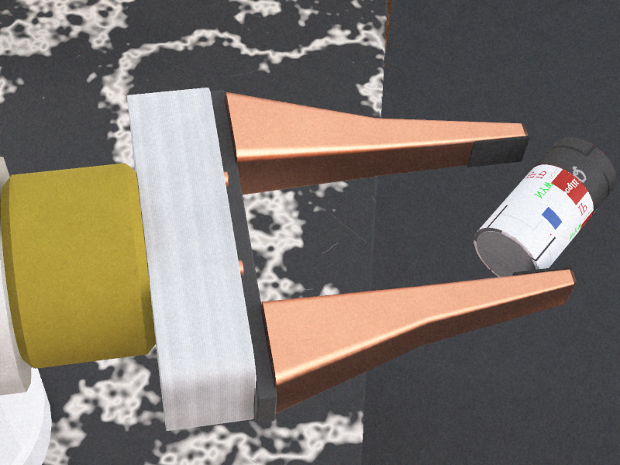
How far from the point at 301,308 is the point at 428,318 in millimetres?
40

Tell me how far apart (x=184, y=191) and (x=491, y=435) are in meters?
1.42

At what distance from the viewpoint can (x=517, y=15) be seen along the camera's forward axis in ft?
7.26

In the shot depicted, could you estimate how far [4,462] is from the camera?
670 mm

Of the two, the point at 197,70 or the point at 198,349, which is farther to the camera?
the point at 197,70

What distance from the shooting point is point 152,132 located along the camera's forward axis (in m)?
0.40

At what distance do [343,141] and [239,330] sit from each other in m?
0.09

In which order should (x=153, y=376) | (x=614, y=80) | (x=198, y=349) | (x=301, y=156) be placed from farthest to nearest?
(x=614, y=80)
(x=153, y=376)
(x=301, y=156)
(x=198, y=349)

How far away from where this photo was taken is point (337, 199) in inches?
32.34

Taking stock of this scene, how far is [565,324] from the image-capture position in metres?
1.84

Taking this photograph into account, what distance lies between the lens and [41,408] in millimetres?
692

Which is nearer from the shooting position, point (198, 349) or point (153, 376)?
point (198, 349)

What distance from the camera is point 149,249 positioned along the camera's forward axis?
37.1 centimetres

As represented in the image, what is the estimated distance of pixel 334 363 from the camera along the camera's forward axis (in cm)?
36.7

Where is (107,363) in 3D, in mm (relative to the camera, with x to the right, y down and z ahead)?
(-126, 81, 745)

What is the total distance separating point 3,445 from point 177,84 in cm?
31.3

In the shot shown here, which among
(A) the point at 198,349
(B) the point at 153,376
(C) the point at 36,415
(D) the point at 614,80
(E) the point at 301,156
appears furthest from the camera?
(D) the point at 614,80

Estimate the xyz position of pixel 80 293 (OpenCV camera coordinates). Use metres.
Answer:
(-0.069, 0.018, 0.361)

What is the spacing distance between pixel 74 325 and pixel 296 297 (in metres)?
0.42

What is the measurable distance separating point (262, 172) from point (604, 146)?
1715 mm

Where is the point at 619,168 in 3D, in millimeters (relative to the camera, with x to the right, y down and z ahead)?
(519, -107, 2016)

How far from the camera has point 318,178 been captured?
0.42m
